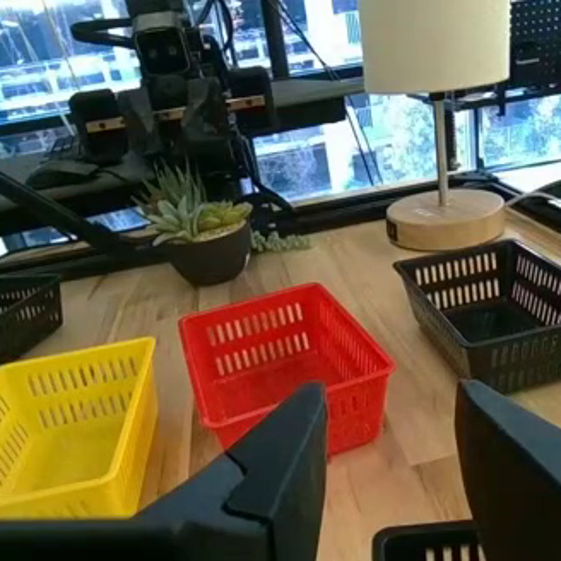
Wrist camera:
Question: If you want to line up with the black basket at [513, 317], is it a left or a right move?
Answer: Right, I think.

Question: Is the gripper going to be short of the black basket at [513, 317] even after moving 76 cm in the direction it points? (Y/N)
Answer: N.

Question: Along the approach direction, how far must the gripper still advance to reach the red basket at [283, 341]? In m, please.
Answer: 0.315 m or so.

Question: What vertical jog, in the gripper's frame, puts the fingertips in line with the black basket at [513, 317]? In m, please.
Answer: Go 0.115 m down.

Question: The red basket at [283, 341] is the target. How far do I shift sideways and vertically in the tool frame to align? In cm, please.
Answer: Move the gripper 5.8 cm to the left and 12.5 cm down.

